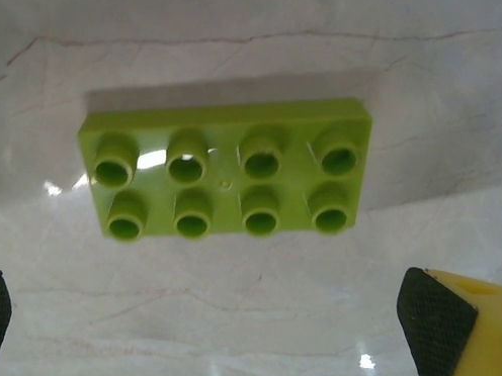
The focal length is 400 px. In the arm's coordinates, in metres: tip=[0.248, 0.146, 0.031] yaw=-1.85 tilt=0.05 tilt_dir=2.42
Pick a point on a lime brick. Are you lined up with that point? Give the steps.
Lime brick: pixel (227, 167)
Going straight down, the gripper lands at: (204, 228)
Error right in the image ≈ 0.006 m
Error up in the image ≈ 0.028 m
Image right, in the arm's axes = (cos(yaw), sin(yaw)) = (cos(-1.85), sin(-1.85)) = (-0.276, -0.961)
Image up, in the arm's axes = (-sin(yaw), cos(yaw)) = (0.961, -0.276)
Move = error right × image right + error up × image up = 0.006 × (-0.276, -0.961) + 0.028 × (0.961, -0.276) = (0.025, -0.013) m
Target = tip + move = (0.248, 0.146) + (0.025, -0.013) = (0.273, 0.133) m
Distance to move = √(0.025² + (-0.013)²) = 0.028 m
Lined up (within 0.02 m)? 0.028 ≥ 0.02, so no
